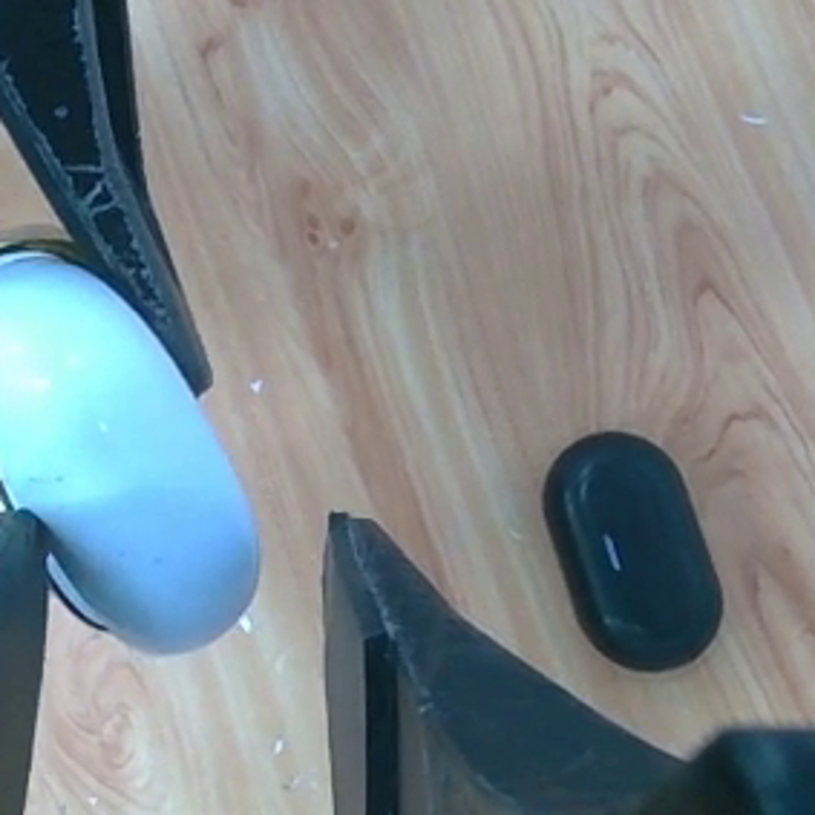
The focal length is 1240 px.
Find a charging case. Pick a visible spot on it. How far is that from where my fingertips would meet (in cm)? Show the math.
Where the fingertips would meet: at (174, 546), depth: about 14.9 cm
Charging case: at (105, 453), depth: about 13.8 cm
Ahead = object depth - fingertip depth = 13.8 - 14.9 = -1.1 cm
Right of the fingertips: about -0.7 cm
Down from the fingertips: about -1.2 cm
Straight-line distance = sqrt(ahead^2 + right^2 + down^2) = sqrt((-1.1)^2 + (-0.7)^2 + (-1.2)^2) = 1.8 cm
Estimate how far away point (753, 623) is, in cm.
34.9
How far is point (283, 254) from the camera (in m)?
0.391
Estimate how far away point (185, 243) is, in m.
0.396
